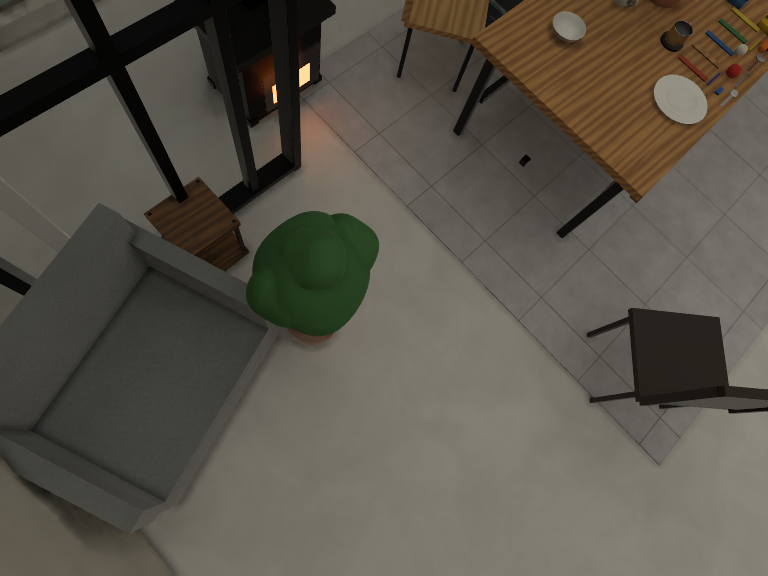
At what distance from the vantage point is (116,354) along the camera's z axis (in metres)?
2.144

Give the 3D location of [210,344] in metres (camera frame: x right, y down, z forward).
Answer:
(-0.762, 0.248, 2.212)

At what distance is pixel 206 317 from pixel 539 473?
1812 mm

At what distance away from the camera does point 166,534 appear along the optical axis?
7.400 feet

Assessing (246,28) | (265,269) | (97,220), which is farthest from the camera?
(246,28)

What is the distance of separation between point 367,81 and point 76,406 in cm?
234.8

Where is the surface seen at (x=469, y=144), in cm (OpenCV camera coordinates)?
(52.2, -87.7, 307.6)

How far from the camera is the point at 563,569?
8.046 ft

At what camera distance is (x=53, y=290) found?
1.742 meters

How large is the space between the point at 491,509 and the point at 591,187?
1.974 meters

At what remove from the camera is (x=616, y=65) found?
245.1 cm

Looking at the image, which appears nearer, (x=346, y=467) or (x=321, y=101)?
(x=346, y=467)

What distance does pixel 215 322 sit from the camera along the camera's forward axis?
224.3 cm

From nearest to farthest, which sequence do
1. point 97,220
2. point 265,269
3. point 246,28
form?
point 265,269
point 97,220
point 246,28

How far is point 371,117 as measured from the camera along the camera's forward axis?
3.032 metres

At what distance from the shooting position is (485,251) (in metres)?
2.880

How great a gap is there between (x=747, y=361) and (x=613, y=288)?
888mm

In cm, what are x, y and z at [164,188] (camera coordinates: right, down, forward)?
(-118.9, -53.9, 272.7)

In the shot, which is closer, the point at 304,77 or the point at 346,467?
the point at 346,467

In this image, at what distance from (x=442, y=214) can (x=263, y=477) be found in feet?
5.536

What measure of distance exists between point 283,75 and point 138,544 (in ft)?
6.863

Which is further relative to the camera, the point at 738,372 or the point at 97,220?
the point at 738,372

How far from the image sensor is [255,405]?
8.101 feet
